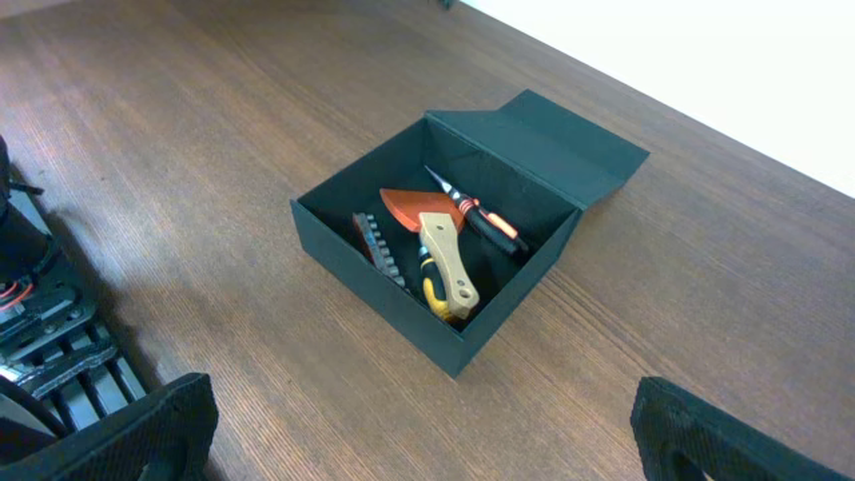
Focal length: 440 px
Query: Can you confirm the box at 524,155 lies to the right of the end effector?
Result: Yes
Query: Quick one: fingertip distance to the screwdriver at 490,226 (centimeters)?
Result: 35.9 cm
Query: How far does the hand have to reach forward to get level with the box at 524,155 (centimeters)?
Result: 39.1 cm
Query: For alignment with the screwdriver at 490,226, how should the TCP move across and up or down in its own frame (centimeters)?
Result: 6.6 cm to the right and 10.1 cm down
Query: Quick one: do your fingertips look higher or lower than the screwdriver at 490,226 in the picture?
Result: Lower
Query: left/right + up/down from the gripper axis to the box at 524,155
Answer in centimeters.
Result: 10.6 cm to the right and 4.1 cm down
